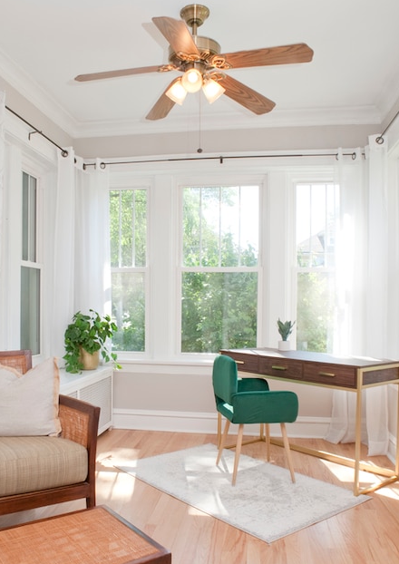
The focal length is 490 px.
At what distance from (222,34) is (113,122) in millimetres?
1679

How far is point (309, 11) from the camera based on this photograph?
9.77ft

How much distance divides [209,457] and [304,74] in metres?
2.90

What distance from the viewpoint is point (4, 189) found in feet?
11.5

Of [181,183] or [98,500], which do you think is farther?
[181,183]

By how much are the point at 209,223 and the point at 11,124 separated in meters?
1.92

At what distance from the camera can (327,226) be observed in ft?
14.5

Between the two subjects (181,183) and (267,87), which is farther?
(181,183)

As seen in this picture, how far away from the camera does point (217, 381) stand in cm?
335

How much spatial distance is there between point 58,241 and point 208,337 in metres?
1.59

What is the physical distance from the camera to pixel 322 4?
2.91 m

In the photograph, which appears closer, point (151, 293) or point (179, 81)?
point (179, 81)

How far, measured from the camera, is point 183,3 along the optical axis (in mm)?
2857

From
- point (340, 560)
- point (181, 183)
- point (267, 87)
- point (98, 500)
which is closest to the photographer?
point (340, 560)

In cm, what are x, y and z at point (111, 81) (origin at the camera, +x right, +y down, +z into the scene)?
(-66, -149, 376)

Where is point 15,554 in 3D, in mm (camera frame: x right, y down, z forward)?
(-632, 939, 1586)

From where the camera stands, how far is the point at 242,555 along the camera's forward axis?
2.20 meters

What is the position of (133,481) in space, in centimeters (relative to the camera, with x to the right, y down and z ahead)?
(-43, 132, 312)

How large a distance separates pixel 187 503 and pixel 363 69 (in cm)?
317

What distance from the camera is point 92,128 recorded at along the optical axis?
4.66 metres

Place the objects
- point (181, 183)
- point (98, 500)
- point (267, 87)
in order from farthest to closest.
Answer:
point (181, 183) → point (267, 87) → point (98, 500)

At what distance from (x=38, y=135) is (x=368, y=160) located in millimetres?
2658

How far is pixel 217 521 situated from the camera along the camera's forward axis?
2553 mm
